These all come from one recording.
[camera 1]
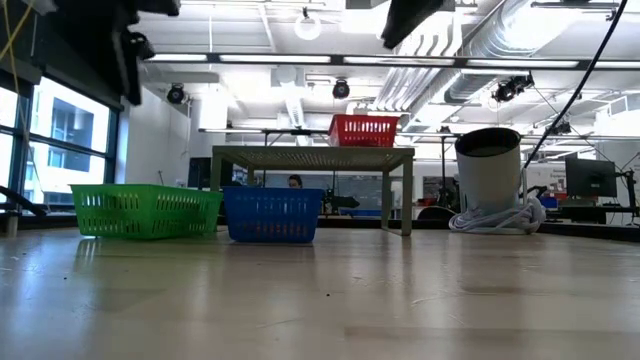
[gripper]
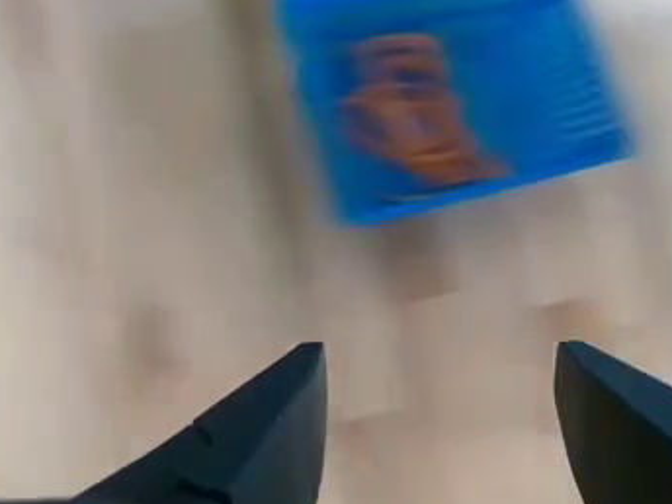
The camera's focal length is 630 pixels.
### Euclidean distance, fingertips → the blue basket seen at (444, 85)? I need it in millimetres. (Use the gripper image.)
274

